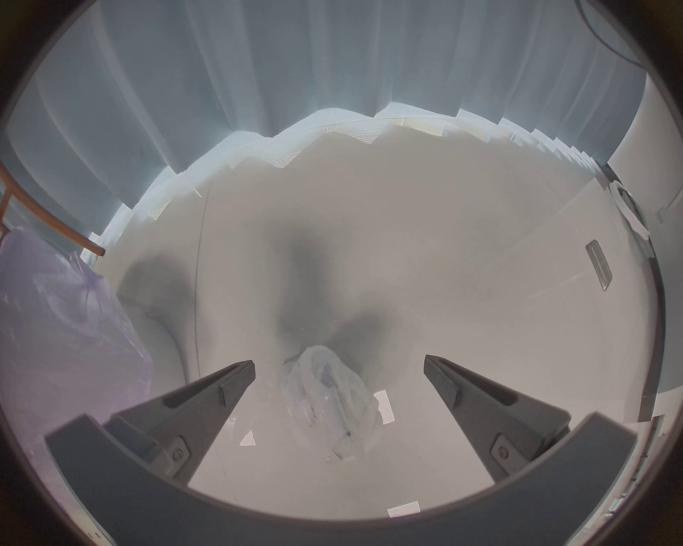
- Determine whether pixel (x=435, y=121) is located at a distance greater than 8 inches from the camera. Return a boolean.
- True
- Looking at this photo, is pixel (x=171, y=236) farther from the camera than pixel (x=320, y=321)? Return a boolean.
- True
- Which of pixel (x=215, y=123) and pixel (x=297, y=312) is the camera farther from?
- Pixel (x=215, y=123)
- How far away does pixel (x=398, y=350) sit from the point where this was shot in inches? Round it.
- 7 inches
